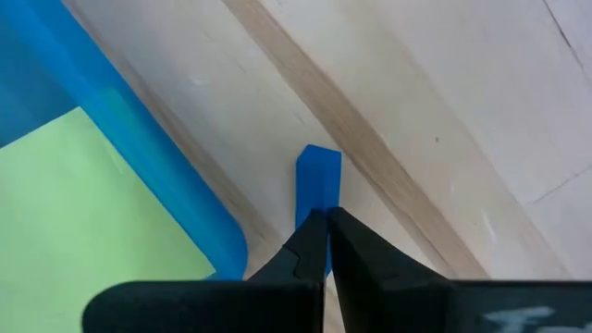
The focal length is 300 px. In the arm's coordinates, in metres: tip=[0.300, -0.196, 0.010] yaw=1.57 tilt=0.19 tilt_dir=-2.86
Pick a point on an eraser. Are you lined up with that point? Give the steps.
Eraser: at (318, 189)
Where the gripper would land: (325, 209)
Error right in the picture ≈ -0.003 m
Error up in the picture ≈ 0.011 m
Picture right, in the arm's axes = (cos(yaw), sin(yaw)) = (cos(1.57), sin(1.57)) = (0.001, 1.000)
Picture up, in the arm's axes = (-sin(yaw), cos(yaw)) = (-1.000, 0.001)
Move = error right × picture right + error up × picture up = -0.003 × (0.001, 1.000) + 0.011 × (-1.000, 0.001) = (-0.011, -0.003) m
New position = tip + move = (0.300, -0.196) + (-0.011, -0.003) = (0.289, -0.199) m
Length of the move = √((-0.011)² + (-0.003)²) = 0.011 m
Lined up (within 0.02 m)? 0.011 < 0.02, so yes
